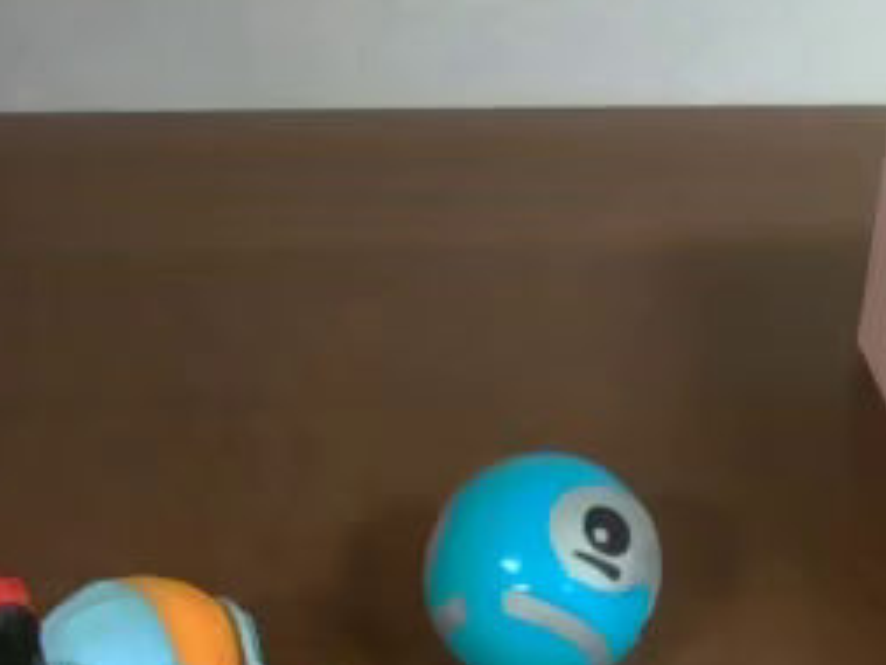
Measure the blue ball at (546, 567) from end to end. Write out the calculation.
Physical size ~ 5.5 cm
Opposite edges: (457, 657), (626, 488)
Apparent size = sqrt((626 - 457)**2 + (657 - 488)**2) = 239 px
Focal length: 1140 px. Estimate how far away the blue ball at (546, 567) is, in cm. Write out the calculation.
Depth = focal length * physical size / apparent size = 1140 * 5.5 / 239 = 26.2 cm
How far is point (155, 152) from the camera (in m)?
0.570
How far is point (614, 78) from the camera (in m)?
0.615
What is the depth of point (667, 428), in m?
0.384
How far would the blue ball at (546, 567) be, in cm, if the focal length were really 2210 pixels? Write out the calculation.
Depth = focal length * physical size / apparent size = 2210 * 5.5 / 239 = 50.9 cm
